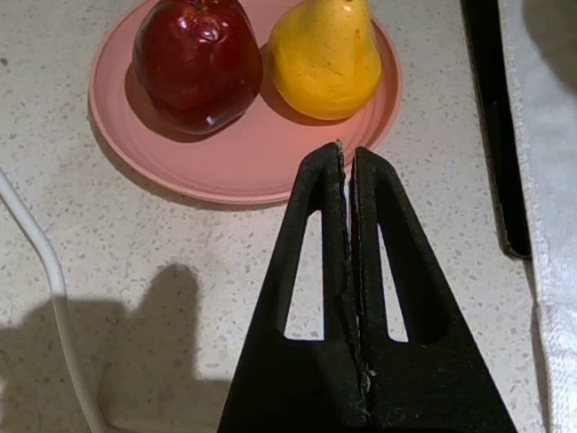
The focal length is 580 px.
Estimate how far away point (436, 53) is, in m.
0.39
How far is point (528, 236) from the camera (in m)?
0.31
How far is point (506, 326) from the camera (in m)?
0.29
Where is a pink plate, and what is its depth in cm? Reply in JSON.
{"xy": [232, 168], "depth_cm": 33.2}
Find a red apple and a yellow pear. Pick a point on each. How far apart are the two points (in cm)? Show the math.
Red apple: pixel (196, 59), depth ≈ 28.9 cm
Yellow pear: pixel (323, 44), depth ≈ 31.1 cm
Offset across the image ≈ 6.6 cm
Depth offset = 31.1 - 28.9 = 2.2 cm
Straight-line distance = √(offset across the image² + depth offset²) = √(6.6² + 2.2²) = 7.0 cm
